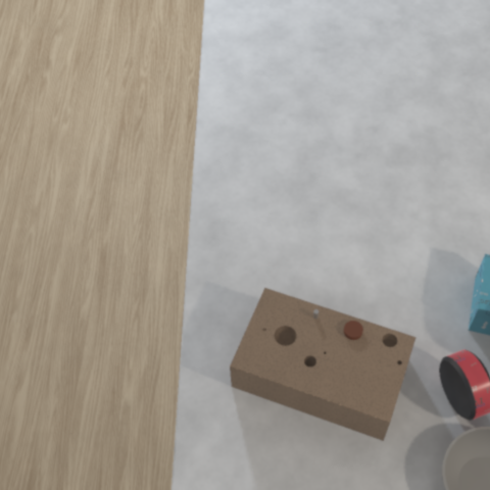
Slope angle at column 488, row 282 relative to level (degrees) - 0°
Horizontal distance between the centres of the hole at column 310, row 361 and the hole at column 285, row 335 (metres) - 0.05 m
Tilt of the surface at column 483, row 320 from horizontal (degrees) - 90°
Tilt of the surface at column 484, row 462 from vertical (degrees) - 90°
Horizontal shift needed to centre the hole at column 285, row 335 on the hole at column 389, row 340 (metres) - 0.14 m
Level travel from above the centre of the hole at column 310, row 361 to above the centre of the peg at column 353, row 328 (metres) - 0.07 m
